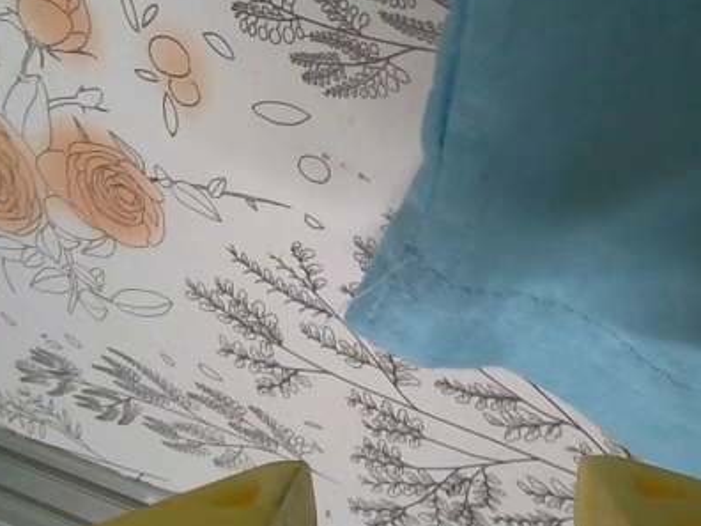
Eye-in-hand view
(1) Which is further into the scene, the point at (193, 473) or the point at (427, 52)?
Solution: the point at (193, 473)
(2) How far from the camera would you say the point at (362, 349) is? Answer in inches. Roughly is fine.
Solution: 6 inches
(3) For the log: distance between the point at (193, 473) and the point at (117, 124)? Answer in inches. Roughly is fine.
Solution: 5 inches
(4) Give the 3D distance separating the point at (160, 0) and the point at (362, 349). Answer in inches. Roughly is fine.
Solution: 3 inches
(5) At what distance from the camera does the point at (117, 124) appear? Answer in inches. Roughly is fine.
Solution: 6 inches
